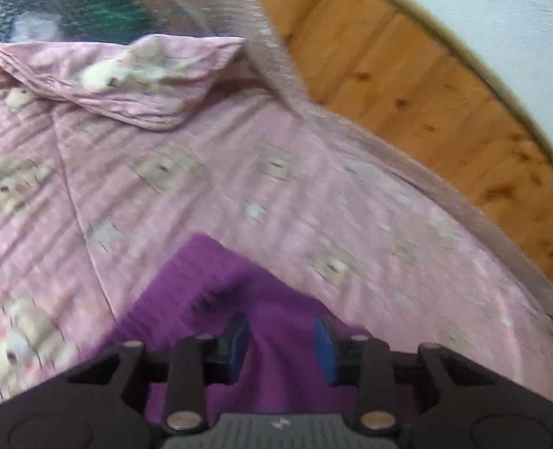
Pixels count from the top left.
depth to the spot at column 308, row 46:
39 centimeters
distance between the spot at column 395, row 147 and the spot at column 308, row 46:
19 centimeters
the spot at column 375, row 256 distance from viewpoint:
33 centimeters
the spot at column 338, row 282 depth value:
28 centimeters
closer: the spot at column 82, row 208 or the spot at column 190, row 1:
the spot at column 82, row 208
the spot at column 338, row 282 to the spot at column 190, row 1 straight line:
38 centimeters
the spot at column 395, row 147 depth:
44 centimeters
